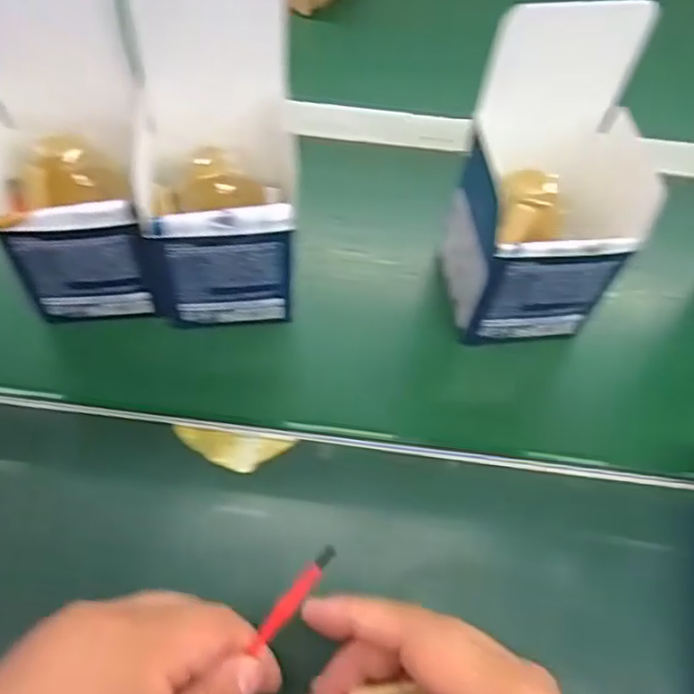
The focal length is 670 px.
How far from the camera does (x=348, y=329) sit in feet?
1.639

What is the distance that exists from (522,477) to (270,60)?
0.272 m

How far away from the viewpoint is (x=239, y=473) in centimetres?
38.4

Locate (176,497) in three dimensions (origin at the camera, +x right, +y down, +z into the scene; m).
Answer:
(-0.101, 0.089, 0.391)

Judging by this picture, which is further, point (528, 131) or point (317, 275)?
point (317, 275)

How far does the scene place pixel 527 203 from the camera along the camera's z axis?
380 millimetres

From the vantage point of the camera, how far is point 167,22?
0.341 m

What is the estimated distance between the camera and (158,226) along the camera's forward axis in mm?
351

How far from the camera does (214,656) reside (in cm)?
25.4

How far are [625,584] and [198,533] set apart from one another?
23.4 cm

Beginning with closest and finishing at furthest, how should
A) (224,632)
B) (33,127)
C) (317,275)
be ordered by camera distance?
(224,632) < (33,127) < (317,275)

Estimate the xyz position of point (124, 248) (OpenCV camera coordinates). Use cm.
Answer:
(-12.6, -5.6, 37.1)

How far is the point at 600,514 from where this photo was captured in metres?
0.366

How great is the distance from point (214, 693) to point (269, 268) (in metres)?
0.226

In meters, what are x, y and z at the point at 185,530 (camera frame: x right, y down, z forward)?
(-0.095, 0.108, 0.389)

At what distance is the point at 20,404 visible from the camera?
39.0 cm

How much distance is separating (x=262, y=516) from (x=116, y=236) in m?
0.179

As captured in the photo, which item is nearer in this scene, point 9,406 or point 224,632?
point 224,632

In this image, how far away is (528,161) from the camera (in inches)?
15.80

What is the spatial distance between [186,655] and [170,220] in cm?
21.4

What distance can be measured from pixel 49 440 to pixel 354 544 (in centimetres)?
19.2

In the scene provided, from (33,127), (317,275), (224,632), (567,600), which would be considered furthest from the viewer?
(317,275)

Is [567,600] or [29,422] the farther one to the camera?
[29,422]
